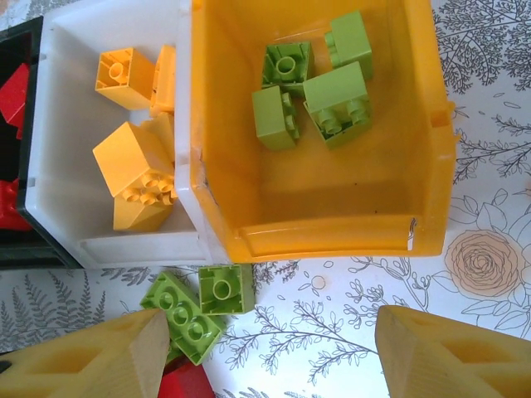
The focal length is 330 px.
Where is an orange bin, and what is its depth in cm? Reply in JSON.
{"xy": [307, 201], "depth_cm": 22.1}
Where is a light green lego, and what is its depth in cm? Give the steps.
Location: (347, 41)
Opposite edges: (329, 55), (369, 43)
Size in the image = sqrt((369 - 329)**2 + (55 - 43)**2) = 42 px
True size ~ 2.5 cm
Distance = focal length * true size / size in the image = 330 * 2.5 / 42 = 19.6 cm
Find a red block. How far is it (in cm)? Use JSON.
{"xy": [13, 91], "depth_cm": 24.6}
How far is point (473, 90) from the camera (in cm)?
20.2
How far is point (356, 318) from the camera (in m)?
0.204
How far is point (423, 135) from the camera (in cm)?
14.2
